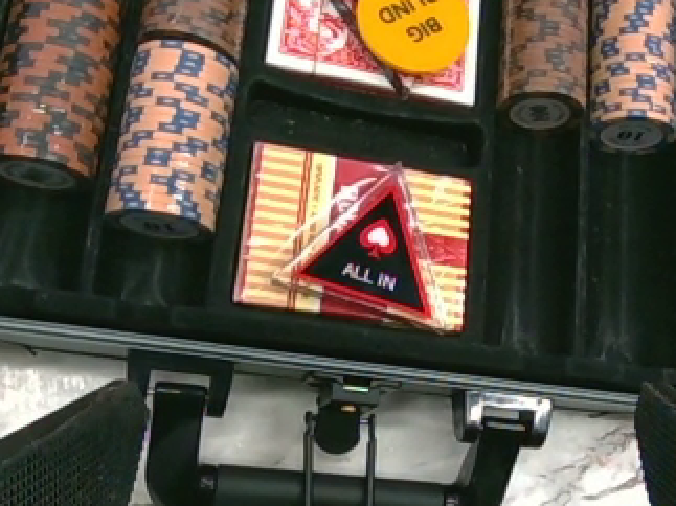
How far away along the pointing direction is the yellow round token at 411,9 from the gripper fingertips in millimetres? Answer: 230 mm
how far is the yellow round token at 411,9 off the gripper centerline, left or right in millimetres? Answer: right by 1 mm
